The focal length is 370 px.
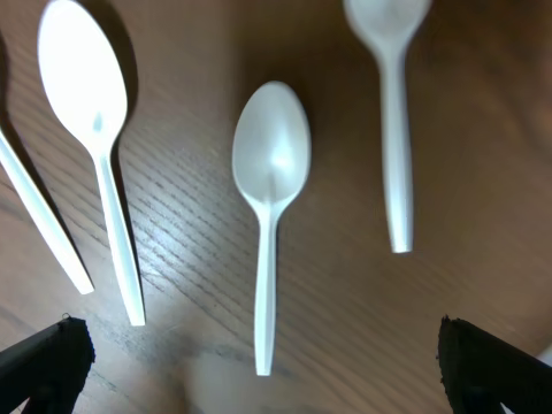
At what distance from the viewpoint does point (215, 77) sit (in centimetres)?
18.0

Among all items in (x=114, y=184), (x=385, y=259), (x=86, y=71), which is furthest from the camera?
(x=385, y=259)

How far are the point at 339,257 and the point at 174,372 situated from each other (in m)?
0.122

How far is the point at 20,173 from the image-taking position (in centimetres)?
18.5

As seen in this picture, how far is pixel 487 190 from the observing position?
0.662 feet

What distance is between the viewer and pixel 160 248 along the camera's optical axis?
202mm

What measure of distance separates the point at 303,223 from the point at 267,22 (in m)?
0.101

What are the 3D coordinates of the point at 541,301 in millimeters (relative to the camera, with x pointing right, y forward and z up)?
(154, 222, -55)

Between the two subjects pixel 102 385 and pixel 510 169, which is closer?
pixel 510 169

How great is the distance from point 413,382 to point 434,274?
0.073m

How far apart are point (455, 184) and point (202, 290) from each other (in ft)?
0.487

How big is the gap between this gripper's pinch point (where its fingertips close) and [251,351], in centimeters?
13.8

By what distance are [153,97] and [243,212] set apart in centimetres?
7.3

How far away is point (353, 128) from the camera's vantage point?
18.9 centimetres

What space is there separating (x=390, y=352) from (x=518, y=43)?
7.01 inches

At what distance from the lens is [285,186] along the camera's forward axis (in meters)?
0.190

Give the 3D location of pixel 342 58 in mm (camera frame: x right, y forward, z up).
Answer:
(32, 180, 71)

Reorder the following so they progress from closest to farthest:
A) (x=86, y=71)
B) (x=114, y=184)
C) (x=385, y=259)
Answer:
(x=86, y=71), (x=114, y=184), (x=385, y=259)

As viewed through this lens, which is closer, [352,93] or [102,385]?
[352,93]

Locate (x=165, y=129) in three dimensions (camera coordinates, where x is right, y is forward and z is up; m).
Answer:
(-0.056, 0.185, 0.039)

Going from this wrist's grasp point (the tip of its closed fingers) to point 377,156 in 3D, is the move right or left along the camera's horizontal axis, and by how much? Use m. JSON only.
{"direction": "right", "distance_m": 0.057}

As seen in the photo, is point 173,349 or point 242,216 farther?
point 173,349

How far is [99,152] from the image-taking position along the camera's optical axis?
0.600ft

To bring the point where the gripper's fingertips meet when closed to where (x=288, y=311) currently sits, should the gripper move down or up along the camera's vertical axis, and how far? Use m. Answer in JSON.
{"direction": "down", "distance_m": 0.026}

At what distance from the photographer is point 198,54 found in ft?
0.579

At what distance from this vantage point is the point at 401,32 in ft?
0.573

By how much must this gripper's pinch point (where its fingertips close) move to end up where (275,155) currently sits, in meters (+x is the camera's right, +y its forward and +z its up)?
(0.005, 0.089, 0.059)
